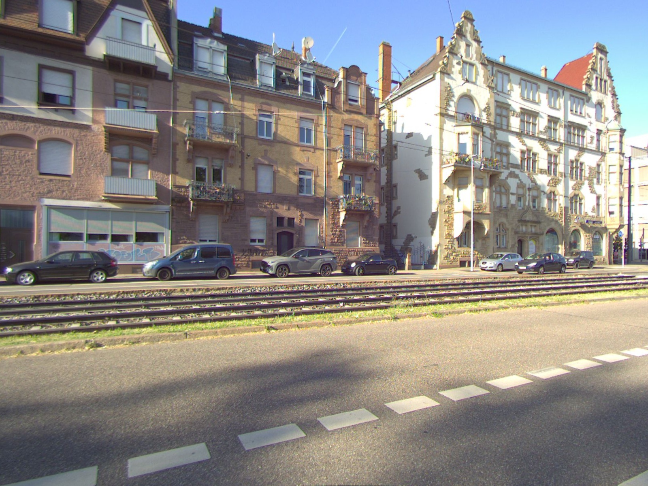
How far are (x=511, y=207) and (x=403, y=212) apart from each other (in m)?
10.7

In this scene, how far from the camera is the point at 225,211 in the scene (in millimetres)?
25299

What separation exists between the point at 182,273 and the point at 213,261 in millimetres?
1557

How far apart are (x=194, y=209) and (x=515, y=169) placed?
30053 mm

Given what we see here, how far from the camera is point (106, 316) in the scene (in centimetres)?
904

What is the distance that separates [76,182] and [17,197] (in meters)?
2.62

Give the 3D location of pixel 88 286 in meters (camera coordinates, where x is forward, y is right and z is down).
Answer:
(14.82, -8.33, 1.51)

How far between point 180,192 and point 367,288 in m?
15.2

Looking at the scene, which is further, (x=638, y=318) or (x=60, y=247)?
(x=60, y=247)

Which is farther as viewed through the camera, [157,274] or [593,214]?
[593,214]

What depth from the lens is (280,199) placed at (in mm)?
27311

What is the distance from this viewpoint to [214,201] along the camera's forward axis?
25.1m

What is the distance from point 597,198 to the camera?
145ft

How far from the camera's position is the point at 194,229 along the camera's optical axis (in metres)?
24.9

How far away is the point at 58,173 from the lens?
22213mm

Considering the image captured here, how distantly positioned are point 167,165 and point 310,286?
14238 millimetres

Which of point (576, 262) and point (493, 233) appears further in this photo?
point (493, 233)

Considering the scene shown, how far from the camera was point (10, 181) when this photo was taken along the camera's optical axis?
21.2 m

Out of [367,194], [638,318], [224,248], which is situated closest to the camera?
[638,318]

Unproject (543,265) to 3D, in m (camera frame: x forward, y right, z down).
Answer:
(25.43, 14.55, 1.41)

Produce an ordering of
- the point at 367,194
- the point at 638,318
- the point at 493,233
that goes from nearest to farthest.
the point at 638,318 < the point at 367,194 < the point at 493,233

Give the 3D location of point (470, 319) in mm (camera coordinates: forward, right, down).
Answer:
(7601, 2874, 1440)

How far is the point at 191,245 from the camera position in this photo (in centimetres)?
2045
